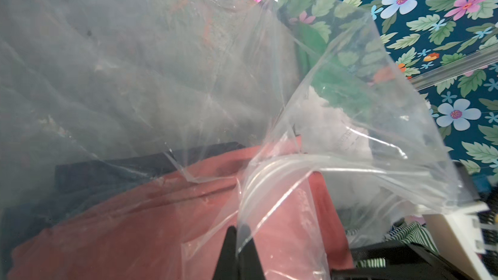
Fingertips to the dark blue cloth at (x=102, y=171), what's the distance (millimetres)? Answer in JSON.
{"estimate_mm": 122}
